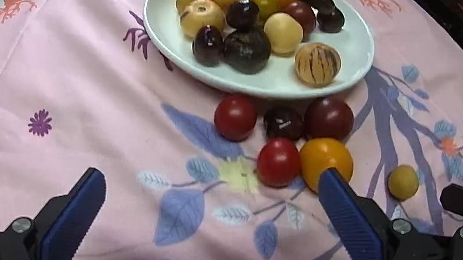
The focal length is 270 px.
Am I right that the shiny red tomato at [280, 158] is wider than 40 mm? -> No.
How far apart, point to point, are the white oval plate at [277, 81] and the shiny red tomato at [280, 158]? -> 9 cm.
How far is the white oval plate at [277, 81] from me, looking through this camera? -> 24 cm.
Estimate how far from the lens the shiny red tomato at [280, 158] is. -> 17 cm.
